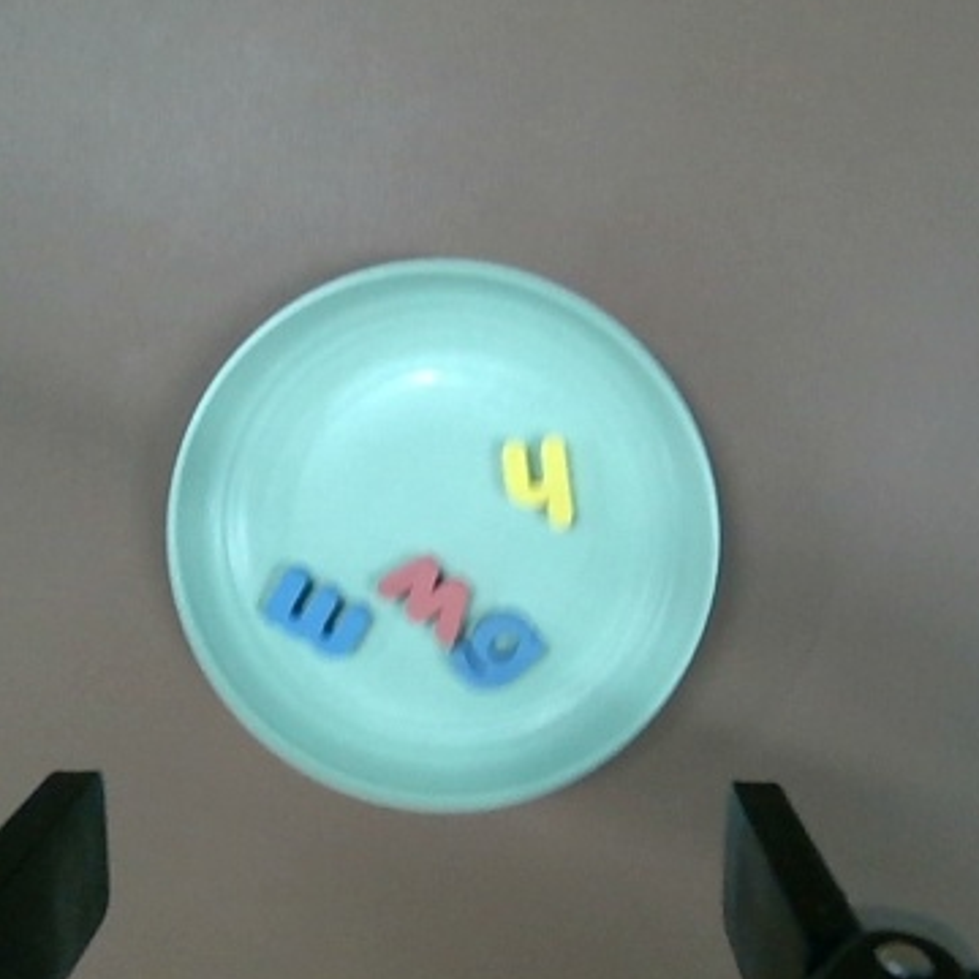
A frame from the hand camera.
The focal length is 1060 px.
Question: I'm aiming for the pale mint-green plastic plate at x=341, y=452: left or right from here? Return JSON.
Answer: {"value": "left"}

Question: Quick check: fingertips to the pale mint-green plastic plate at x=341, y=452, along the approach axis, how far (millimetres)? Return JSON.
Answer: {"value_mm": 241}

